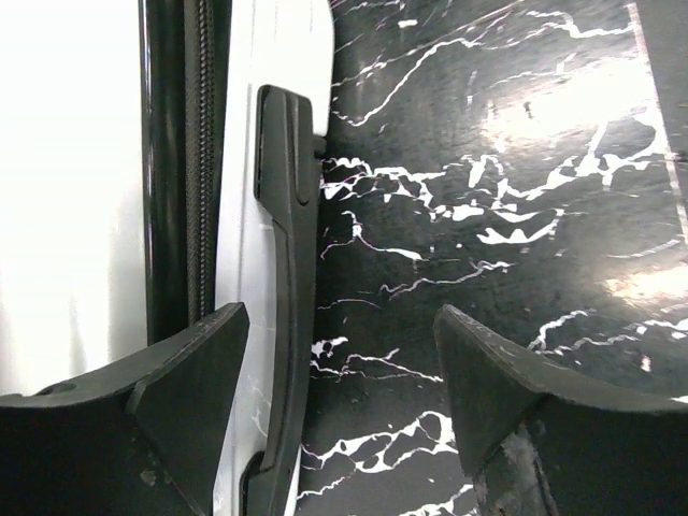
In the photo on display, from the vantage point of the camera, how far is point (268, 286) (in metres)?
0.18

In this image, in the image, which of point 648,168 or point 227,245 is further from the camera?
point 648,168

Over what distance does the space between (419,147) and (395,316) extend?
0.307 ft

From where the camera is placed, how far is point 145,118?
11.6 cm

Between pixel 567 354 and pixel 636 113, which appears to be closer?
pixel 636 113

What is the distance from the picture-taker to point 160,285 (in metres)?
0.13

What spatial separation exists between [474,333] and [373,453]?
0.18m

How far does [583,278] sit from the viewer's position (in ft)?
0.65

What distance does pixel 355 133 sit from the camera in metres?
0.23

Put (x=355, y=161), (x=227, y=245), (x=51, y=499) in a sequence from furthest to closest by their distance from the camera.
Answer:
(x=355, y=161), (x=227, y=245), (x=51, y=499)

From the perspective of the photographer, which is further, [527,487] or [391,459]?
[391,459]

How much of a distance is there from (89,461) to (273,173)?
12.4cm

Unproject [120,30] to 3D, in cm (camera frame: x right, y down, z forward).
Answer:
(-6.0, -6.2, 11.1)

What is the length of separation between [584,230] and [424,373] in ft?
0.37

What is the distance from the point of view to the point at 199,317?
0.466ft

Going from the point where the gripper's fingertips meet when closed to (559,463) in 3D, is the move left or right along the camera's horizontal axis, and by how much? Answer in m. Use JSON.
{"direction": "right", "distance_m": 0.036}

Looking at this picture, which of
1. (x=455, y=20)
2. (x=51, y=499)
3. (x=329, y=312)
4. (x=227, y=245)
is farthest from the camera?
(x=329, y=312)

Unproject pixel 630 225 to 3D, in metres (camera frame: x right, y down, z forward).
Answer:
(0.130, -0.017, 0.189)

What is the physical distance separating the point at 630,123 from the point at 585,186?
0.103ft

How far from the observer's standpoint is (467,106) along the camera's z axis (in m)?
0.21

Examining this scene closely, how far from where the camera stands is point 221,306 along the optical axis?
0.14 metres

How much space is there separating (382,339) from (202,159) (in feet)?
0.50

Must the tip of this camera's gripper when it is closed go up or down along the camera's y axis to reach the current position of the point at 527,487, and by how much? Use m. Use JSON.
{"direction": "down", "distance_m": 0.023}

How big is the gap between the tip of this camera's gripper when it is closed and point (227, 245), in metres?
0.05

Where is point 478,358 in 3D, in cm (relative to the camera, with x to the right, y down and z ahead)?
(3.3, 2.4, 10.5)

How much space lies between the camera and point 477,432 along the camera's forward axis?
10.6cm

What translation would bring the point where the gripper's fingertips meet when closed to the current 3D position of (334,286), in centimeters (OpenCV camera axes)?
(-0.5, -0.5, 10.2)
